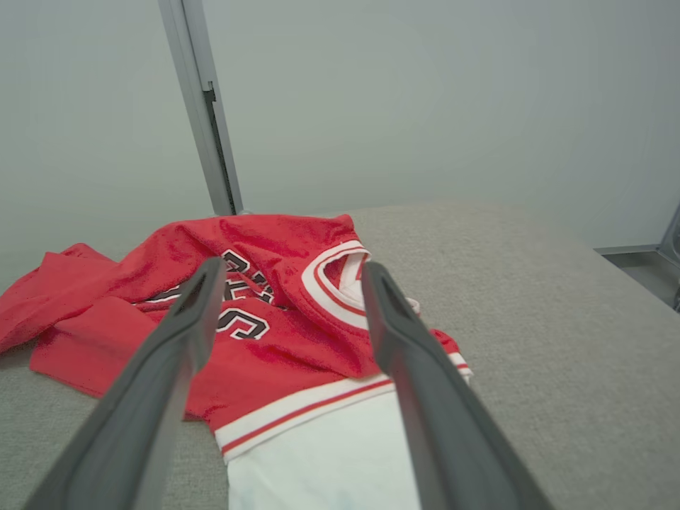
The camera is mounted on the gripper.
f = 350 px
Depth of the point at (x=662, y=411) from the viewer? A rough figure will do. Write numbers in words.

Two hundred nineteen millimetres.

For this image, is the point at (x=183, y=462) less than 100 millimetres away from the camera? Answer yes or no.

No.

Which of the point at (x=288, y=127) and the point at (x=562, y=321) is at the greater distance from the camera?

The point at (x=288, y=127).

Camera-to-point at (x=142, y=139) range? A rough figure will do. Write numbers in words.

Six hundred twenty-three millimetres.

